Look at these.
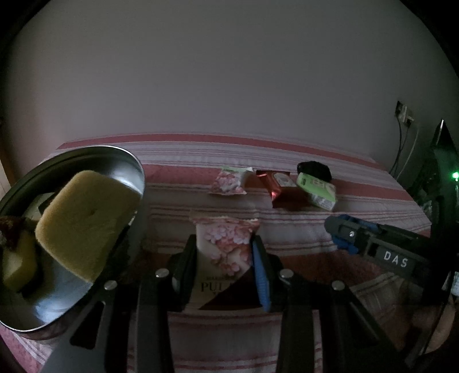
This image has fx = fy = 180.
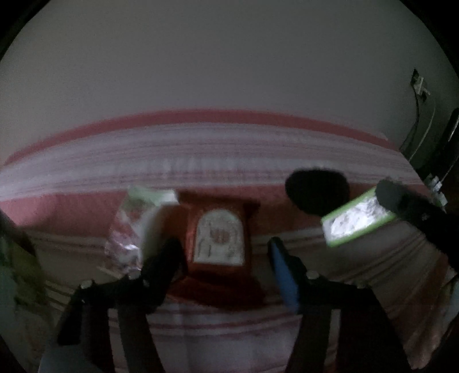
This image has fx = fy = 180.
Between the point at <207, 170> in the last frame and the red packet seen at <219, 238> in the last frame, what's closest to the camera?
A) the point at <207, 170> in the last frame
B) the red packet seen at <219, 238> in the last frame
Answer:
B
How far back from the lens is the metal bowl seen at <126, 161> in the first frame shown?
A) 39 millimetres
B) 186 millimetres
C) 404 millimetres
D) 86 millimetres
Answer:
B
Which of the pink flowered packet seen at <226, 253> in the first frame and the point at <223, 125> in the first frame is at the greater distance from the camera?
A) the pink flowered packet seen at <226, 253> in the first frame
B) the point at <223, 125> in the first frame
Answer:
B
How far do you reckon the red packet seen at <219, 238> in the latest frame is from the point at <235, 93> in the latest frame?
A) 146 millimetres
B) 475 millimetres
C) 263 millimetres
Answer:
C
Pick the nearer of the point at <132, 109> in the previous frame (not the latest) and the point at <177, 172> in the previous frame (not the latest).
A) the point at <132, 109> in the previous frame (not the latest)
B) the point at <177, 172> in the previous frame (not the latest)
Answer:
B
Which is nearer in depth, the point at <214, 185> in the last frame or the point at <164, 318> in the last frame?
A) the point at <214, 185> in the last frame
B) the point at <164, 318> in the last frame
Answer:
B
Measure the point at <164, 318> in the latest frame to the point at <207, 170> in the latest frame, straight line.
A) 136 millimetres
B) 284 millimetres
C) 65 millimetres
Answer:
A
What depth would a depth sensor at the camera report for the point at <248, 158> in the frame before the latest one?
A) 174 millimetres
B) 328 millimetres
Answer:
B
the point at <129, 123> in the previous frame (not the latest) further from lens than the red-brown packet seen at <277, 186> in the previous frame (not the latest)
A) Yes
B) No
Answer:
A
